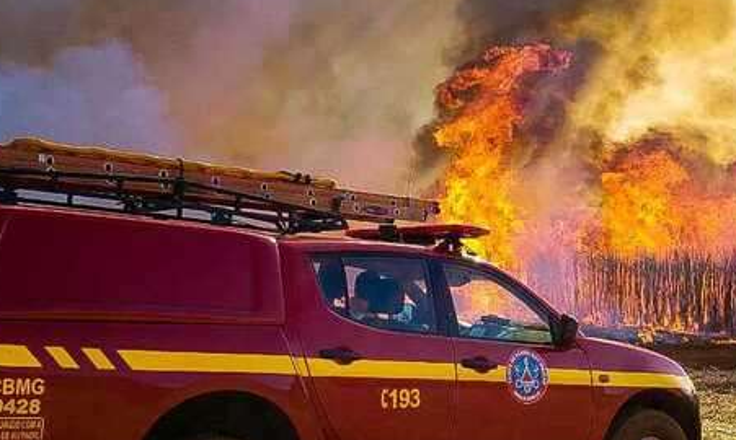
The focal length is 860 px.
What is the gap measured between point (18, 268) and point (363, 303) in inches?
76.3

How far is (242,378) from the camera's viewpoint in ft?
15.4

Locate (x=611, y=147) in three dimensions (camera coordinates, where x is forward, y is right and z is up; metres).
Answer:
(33.46, 9.61, 2.86)

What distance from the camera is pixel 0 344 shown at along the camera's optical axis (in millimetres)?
4203

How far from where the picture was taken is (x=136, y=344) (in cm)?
450

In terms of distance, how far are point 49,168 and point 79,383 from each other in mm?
1433

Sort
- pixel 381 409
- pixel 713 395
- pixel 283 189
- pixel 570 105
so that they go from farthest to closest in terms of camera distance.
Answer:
pixel 570 105, pixel 713 395, pixel 283 189, pixel 381 409

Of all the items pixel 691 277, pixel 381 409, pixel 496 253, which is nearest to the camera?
pixel 381 409

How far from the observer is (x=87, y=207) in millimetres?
4983

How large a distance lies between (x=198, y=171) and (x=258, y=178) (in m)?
0.47

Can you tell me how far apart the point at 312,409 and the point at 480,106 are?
26016 mm

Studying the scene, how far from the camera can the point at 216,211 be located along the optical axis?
18.1 feet

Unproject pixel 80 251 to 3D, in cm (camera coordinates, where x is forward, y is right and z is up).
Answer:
(457, -148, -17)

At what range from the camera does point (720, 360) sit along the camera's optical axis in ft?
50.6

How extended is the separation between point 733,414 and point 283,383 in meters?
7.33

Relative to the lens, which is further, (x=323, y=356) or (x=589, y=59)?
(x=589, y=59)

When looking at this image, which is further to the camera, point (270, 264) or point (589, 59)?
point (589, 59)

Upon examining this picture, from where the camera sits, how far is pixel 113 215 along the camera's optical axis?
474 cm

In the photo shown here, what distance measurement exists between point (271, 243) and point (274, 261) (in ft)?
0.42

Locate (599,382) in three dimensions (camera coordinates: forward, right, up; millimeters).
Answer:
(5856, 1617, -1133)

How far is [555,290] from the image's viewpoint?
2111 centimetres

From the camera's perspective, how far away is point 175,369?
455 centimetres

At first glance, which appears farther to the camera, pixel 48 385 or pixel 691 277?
pixel 691 277
